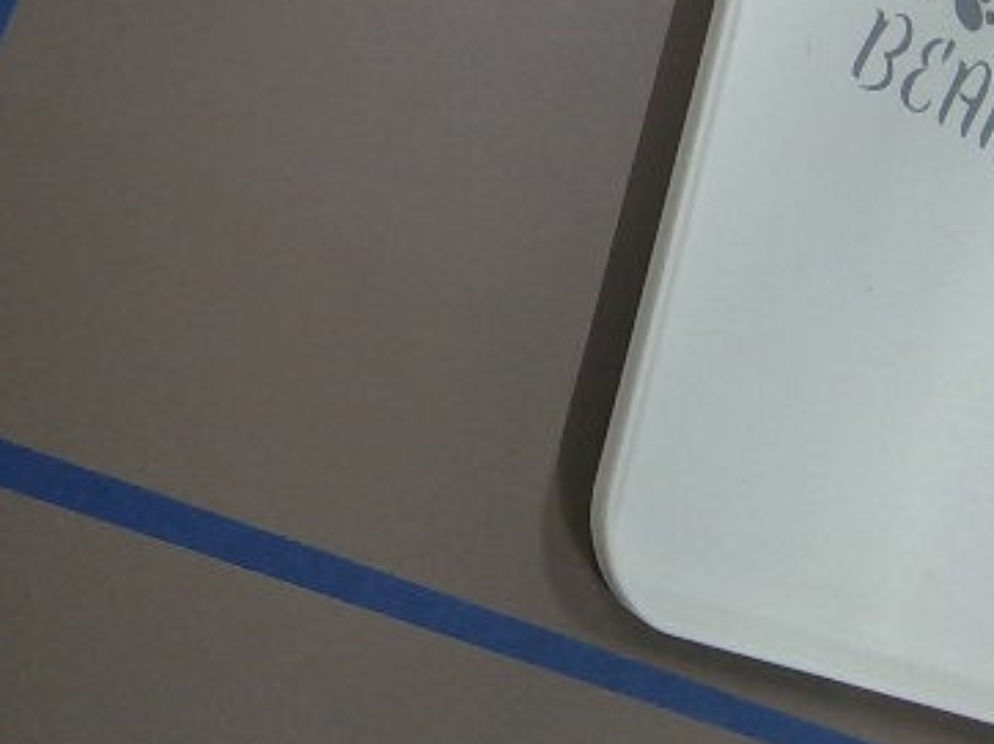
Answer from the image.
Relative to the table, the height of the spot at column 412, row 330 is zero centimetres.
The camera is thirty centimetres above the table.
